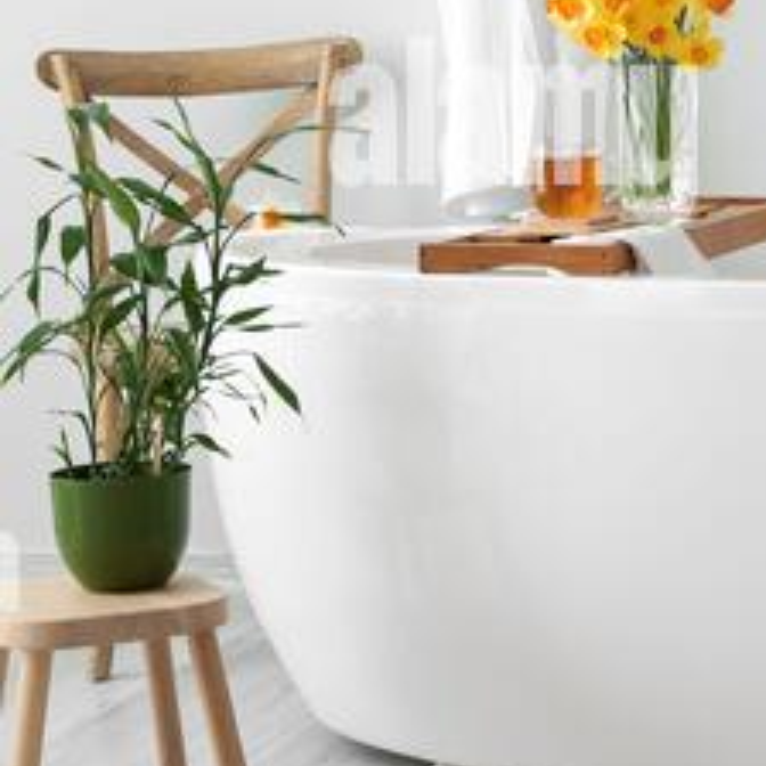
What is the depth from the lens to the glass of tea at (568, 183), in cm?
292.6
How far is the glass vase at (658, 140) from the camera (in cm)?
313.1
